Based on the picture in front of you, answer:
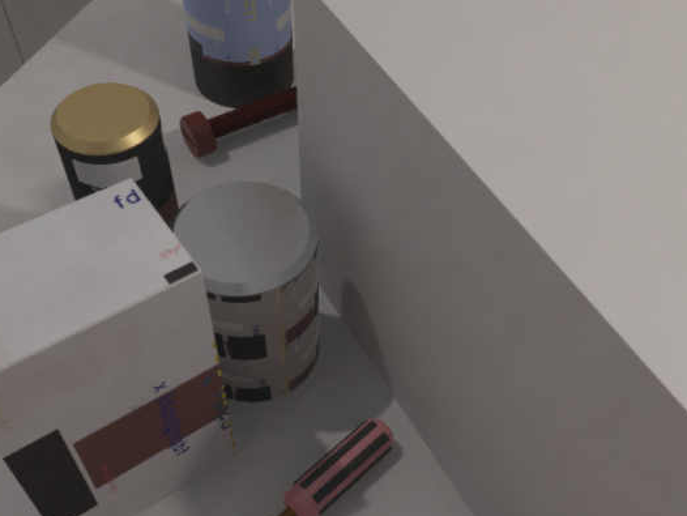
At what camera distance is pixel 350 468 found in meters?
0.434

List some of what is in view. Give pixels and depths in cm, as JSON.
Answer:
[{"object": "can", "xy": [256, 284], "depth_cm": 39.6}, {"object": "bolt", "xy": [233, 122], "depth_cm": 59.8}, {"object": "box", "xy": [84, 358], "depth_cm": 32.7}]

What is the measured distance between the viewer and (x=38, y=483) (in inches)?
14.39

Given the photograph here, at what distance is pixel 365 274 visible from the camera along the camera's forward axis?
44.8 cm

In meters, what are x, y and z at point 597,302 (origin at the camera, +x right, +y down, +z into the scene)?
(0.082, 0.014, 0.264)

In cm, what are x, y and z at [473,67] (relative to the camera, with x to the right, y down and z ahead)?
(5.3, -7.8, 33.8)

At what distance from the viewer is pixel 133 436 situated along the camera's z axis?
1.263 ft

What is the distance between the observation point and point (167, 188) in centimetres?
46.5

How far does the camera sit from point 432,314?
38.4 cm

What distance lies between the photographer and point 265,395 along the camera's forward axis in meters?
0.470

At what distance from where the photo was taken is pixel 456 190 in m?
0.318
